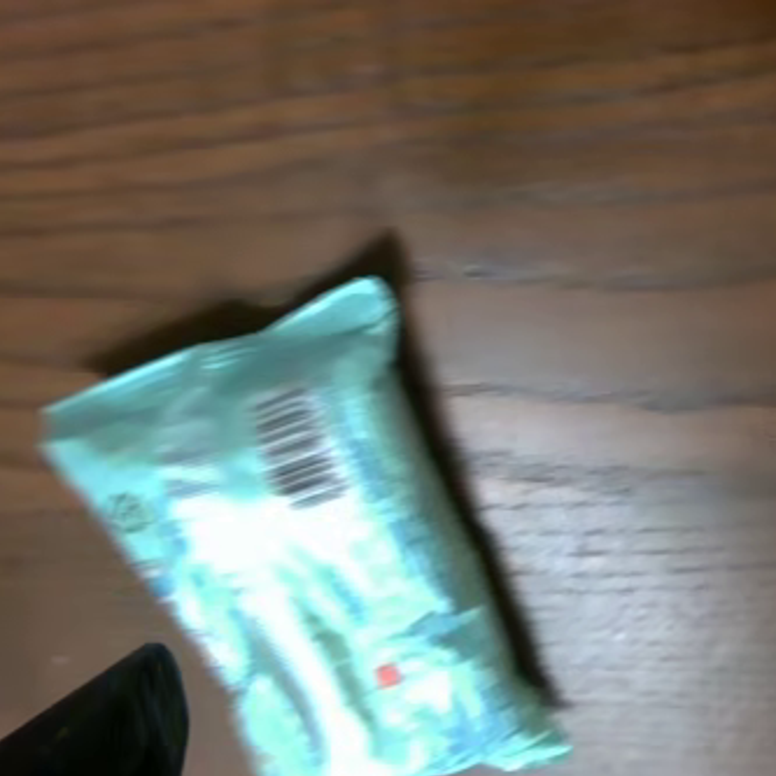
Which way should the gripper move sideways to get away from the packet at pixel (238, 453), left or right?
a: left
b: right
b
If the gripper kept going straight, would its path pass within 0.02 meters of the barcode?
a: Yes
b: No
b
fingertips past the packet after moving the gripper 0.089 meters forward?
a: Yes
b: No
a
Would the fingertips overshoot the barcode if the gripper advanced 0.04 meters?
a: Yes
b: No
b
